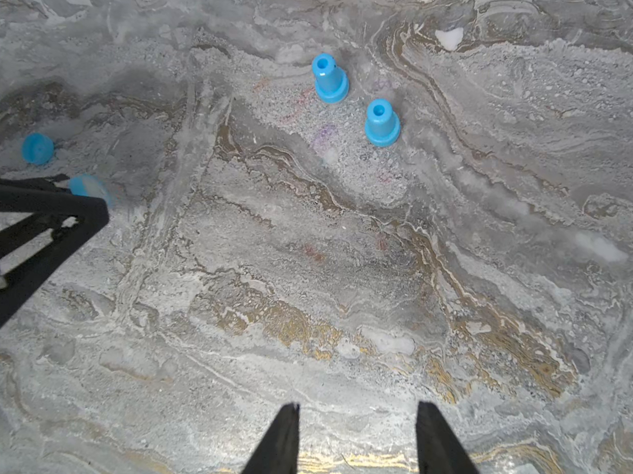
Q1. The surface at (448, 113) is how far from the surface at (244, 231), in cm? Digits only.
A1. 18.0

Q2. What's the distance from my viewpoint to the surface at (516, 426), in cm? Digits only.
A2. 21.1

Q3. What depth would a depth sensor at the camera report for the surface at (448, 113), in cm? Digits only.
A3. 24.6

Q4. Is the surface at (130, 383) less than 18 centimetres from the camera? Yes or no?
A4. no

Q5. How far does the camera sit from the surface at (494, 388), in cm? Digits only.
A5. 21.7

